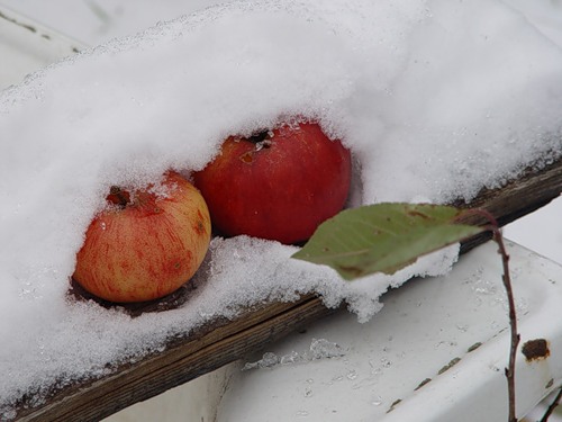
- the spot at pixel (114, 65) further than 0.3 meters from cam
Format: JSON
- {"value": true}
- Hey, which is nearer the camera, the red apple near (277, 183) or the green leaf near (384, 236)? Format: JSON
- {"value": "green leaf"}
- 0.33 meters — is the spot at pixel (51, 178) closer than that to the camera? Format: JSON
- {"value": false}
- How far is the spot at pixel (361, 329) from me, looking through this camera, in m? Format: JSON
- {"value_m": 0.649}
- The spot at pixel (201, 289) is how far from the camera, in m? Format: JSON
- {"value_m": 0.628}
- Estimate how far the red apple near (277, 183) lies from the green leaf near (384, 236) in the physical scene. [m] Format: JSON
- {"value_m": 0.172}
